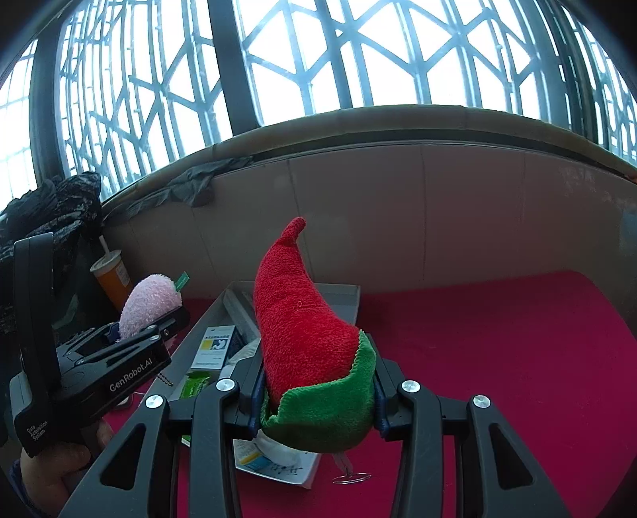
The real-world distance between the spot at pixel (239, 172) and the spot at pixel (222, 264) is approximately 7.2in.
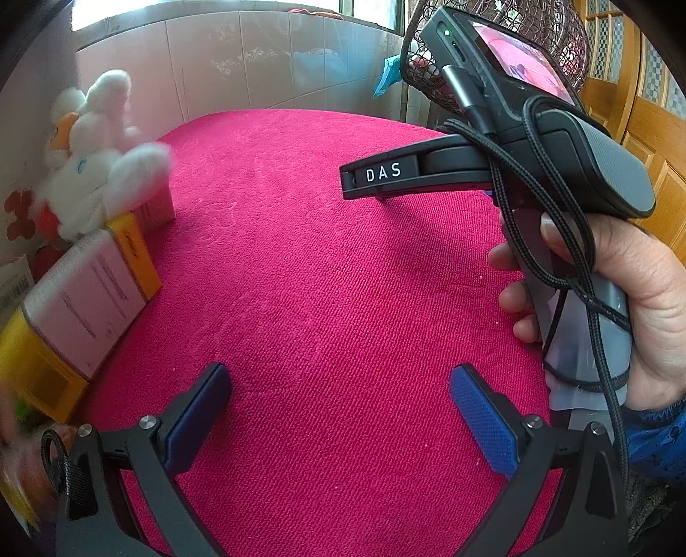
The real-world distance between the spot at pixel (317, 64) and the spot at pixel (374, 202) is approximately 37.0in.
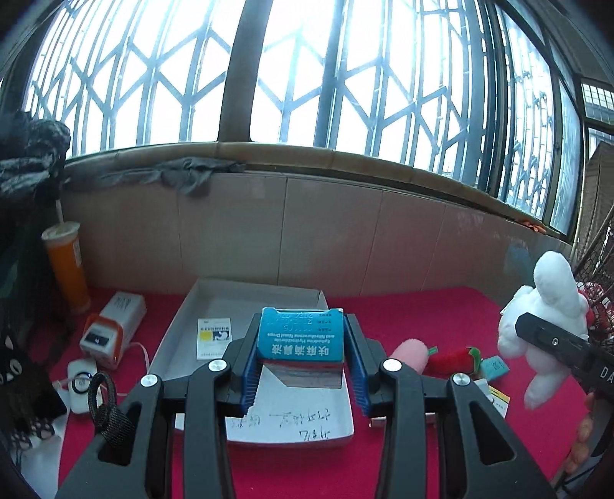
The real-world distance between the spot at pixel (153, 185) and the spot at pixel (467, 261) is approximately 32.2in.
